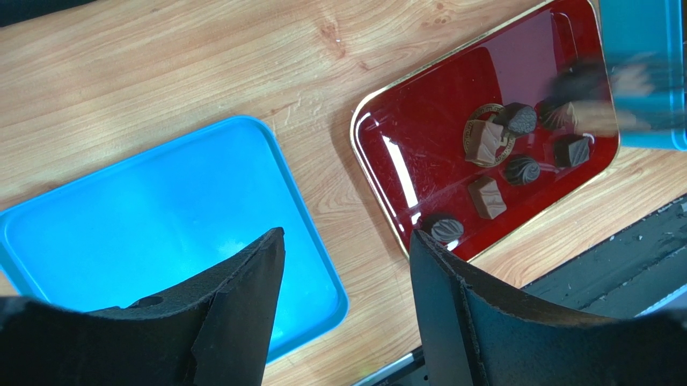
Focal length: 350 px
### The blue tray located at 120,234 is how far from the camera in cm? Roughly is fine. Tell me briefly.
About 24 centimetres from the camera.

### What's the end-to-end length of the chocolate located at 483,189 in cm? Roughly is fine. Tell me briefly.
4 centimetres end to end.

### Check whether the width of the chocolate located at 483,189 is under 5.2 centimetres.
Yes.

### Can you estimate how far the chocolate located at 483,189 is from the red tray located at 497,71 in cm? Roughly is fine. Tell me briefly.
Estimated: 10 centimetres.

